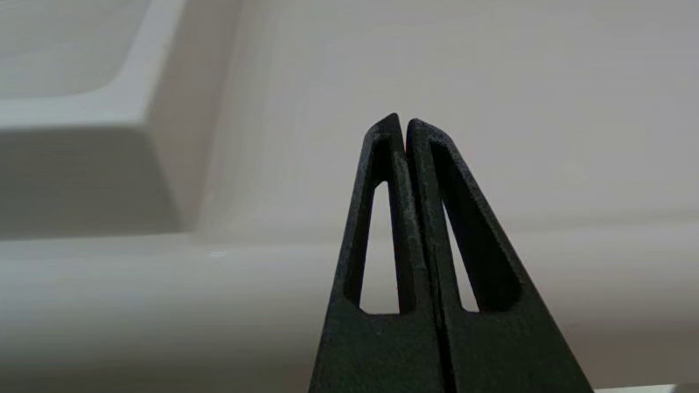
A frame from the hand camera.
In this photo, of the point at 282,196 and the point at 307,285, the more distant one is the point at 282,196.
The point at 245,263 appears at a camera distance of 0.19 m.
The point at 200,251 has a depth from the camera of 0.19 m.
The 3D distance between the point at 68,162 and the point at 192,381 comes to 0.08 m.
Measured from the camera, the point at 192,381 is 0.20 m away.
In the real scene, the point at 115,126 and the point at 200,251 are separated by 0.05 m, point to point.
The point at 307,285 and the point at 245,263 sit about 0.02 m from each other.
